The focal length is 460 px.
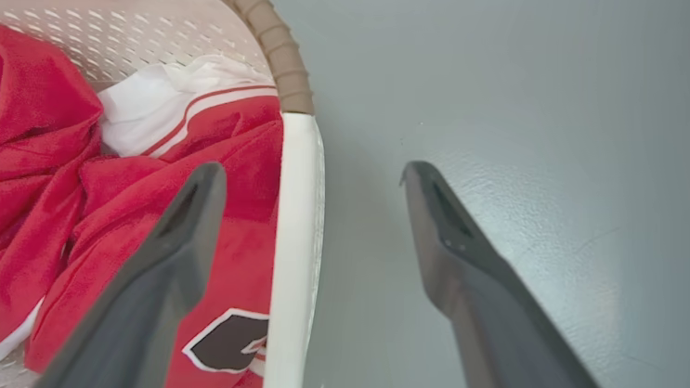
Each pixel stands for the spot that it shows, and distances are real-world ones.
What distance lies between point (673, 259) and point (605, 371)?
6.8cm

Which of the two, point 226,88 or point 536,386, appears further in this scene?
point 226,88

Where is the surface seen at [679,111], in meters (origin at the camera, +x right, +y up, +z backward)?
(0.178, 0.045, -0.254)

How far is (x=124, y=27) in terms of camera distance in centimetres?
21.0

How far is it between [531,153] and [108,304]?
243 millimetres

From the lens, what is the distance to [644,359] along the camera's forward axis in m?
0.259

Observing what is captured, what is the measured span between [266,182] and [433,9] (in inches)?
5.82

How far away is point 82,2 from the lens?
19.0 centimetres

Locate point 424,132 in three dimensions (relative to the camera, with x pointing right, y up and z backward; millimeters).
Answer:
(47, 37, -273)

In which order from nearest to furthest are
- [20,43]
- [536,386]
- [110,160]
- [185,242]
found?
[536,386], [185,242], [20,43], [110,160]

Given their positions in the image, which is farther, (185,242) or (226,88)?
(226,88)

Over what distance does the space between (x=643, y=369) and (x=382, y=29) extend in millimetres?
233

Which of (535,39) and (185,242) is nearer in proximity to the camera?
(185,242)

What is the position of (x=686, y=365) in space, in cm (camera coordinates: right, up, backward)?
(17.4, -8.7, -25.6)

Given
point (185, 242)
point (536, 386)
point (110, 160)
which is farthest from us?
point (110, 160)

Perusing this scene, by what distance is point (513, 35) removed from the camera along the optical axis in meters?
0.266

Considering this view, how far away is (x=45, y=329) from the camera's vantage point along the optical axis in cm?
24.7

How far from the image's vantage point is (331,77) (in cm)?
27.8

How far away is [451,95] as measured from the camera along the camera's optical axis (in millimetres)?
271

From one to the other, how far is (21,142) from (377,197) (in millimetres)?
206

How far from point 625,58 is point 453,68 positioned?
91mm

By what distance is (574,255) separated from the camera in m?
0.263

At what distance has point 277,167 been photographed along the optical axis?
229 millimetres
